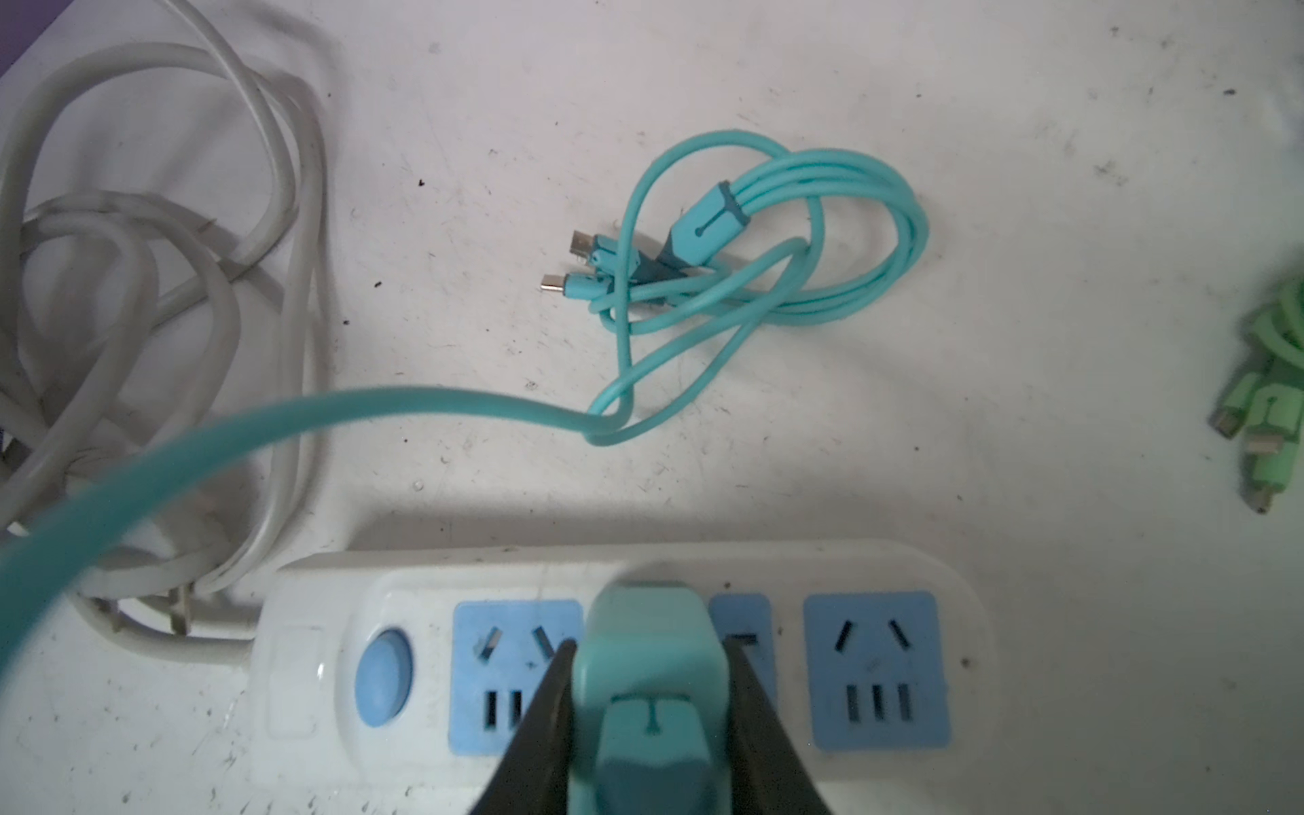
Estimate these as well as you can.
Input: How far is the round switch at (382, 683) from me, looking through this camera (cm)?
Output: Close to 11.5 cm.
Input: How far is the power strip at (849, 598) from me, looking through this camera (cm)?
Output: Close to 12.1 cm.
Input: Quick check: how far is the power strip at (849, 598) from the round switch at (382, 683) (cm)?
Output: That's roughly 12.2 cm.
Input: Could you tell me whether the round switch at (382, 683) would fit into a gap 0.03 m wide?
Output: Yes
